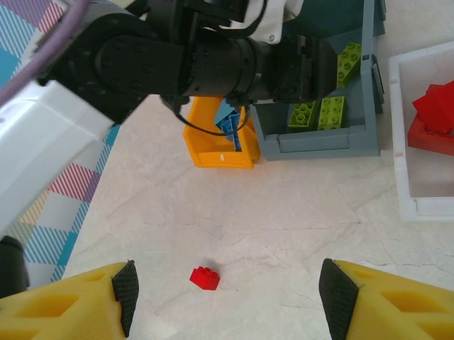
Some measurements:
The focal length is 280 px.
How long is the small red brick physically? Tell me briefly.
=> Roughly 4.4 cm.
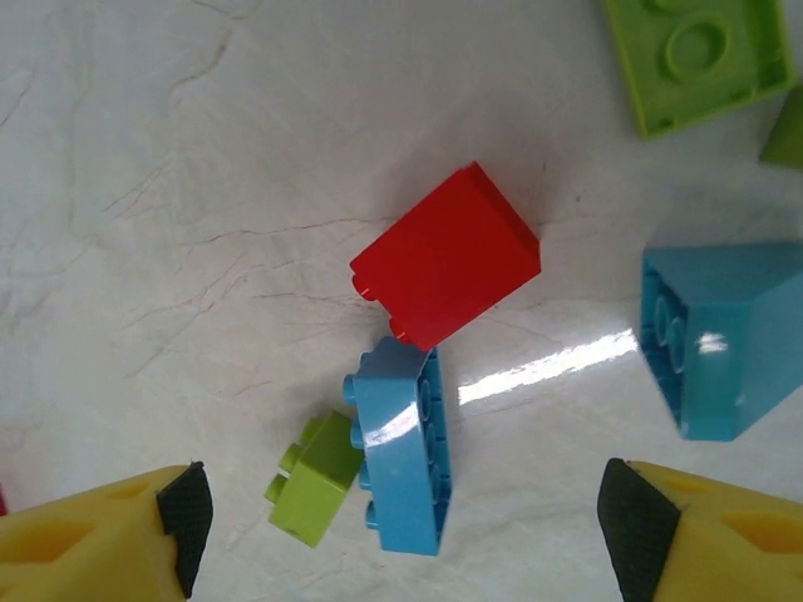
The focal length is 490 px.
How long is the small lime brick located at (x=315, y=477) physically? Tell me briefly.
=> Roughly 4.4 cm.
